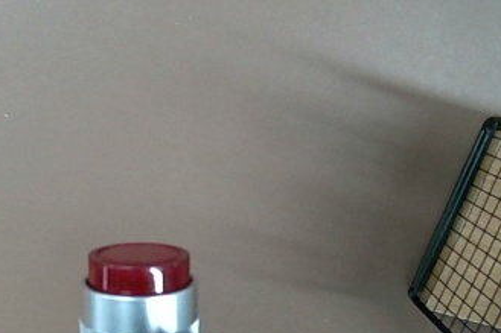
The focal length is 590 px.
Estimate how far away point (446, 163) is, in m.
0.453
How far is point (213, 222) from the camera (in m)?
0.462
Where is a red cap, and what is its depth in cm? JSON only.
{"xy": [130, 268], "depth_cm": 12.7}
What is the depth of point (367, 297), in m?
0.489
